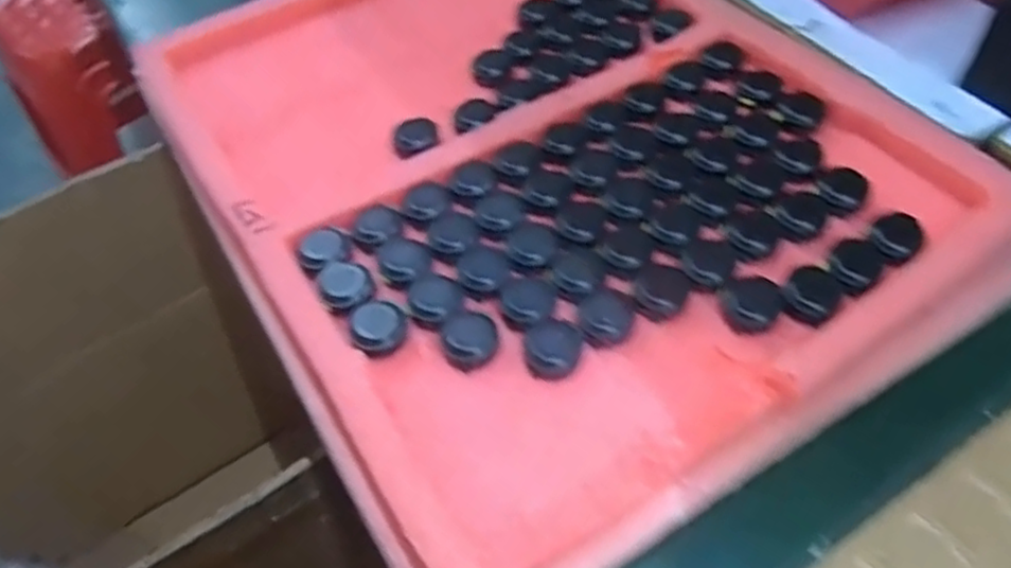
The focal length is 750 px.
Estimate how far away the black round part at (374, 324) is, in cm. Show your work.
Edge pixels: (348, 327), (407, 327)
Real span ~ 2.9 cm
Span in the image = 407 - 348 = 59 px
Depth = focal length * real span / span in the image = 750 * 2.9 / 59 = 36.9 cm
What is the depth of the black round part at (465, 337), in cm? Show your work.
Edge pixels: (467, 311), (467, 371)
Real span ~ 3.0 cm
Span in the image = 371 - 311 = 60 px
Depth = focal length * real span / span in the image = 750 * 3.0 / 60 = 37.5 cm
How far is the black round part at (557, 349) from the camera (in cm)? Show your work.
Edge pixels: (553, 318), (553, 380)
Real span ~ 3.0 cm
Span in the image = 380 - 318 = 62 px
Depth = focal length * real span / span in the image = 750 * 3.0 / 62 = 36.3 cm
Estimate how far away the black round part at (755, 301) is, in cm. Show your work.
Edge pixels: (720, 304), (783, 304)
Real span ~ 3.2 cm
Span in the image = 783 - 720 = 63 px
Depth = focal length * real span / span in the image = 750 * 3.2 / 63 = 38.1 cm
